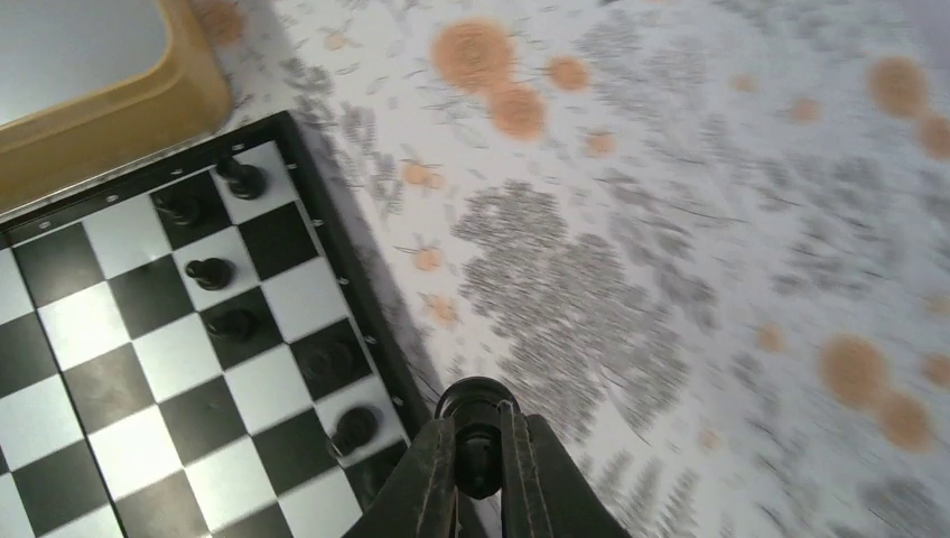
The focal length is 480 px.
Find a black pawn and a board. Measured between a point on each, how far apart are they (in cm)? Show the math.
Black pawn: at (242, 176), depth ≈ 21.7 cm
Board: at (169, 420), depth ≈ 21.8 cm
Gap across the image ≈ 11.6 cm
Depth gap = 21.8 - 21.7 = 0.1 cm
Straight-line distance = √(gap across the image² + depth gap²) = √(11.6² + 0.1²) = 11.6 cm
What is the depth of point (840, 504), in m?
0.256
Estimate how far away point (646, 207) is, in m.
0.270
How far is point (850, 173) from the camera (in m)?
0.285
